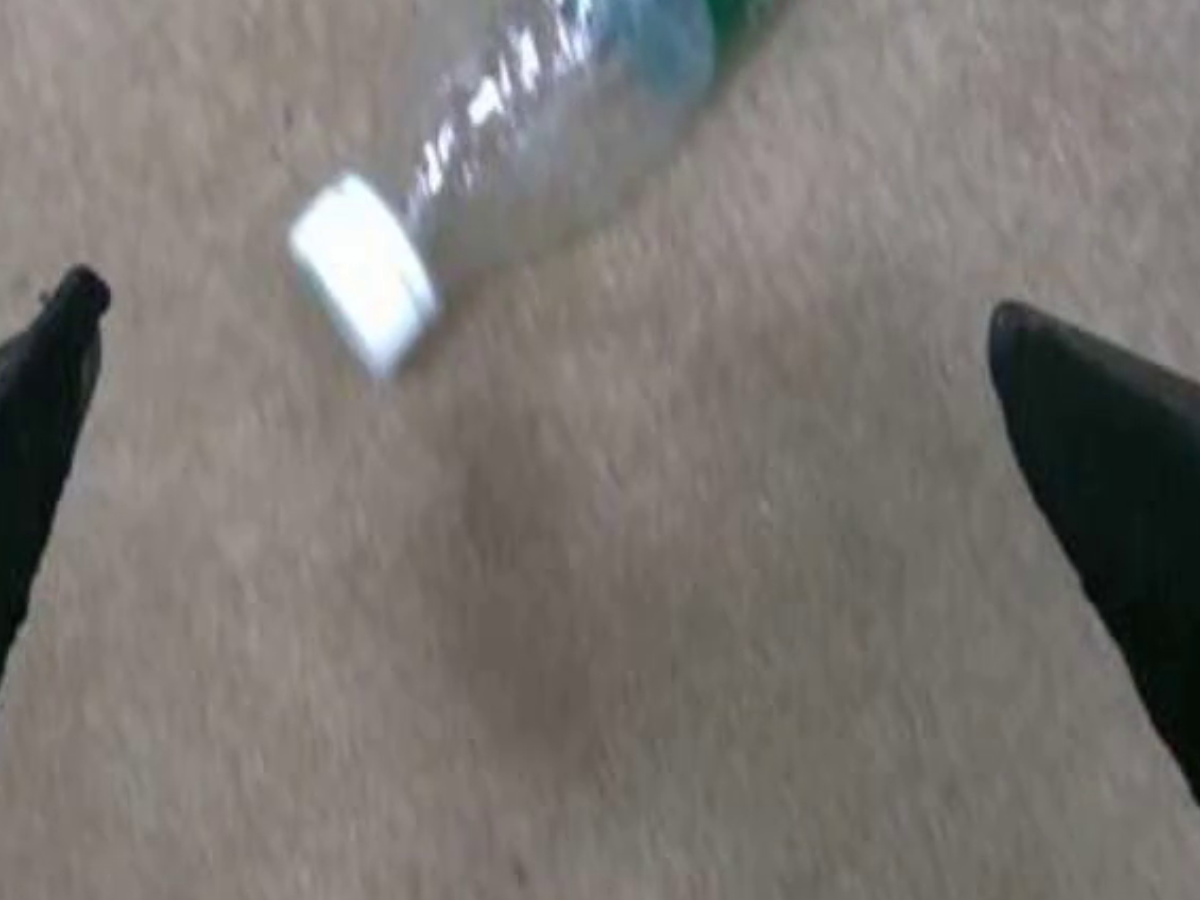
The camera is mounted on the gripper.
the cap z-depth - 21.7 cm
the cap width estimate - 2.1 cm
